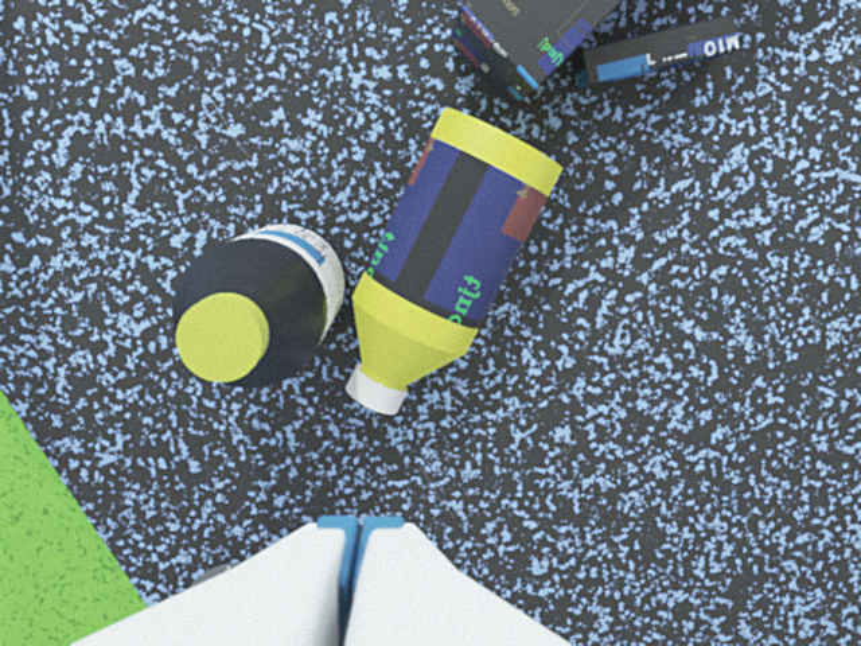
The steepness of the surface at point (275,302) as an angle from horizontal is 59°.
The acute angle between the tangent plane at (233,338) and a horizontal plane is 0°.
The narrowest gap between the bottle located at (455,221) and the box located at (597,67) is 43 millimetres.
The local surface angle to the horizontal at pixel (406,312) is 11°.
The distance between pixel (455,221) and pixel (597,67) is 108 millimetres.
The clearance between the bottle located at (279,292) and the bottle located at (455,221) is 6 millimetres.
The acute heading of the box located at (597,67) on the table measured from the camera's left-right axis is 13°.
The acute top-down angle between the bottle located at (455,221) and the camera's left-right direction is 63°.
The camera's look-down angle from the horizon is 79°.
